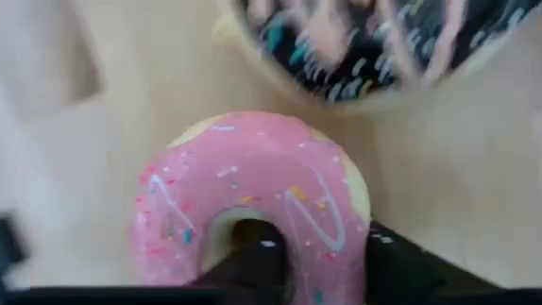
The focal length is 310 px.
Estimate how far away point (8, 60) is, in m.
0.118
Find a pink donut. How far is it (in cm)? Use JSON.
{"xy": [252, 166], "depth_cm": 7.8}
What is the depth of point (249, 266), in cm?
6.5
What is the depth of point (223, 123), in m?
0.081
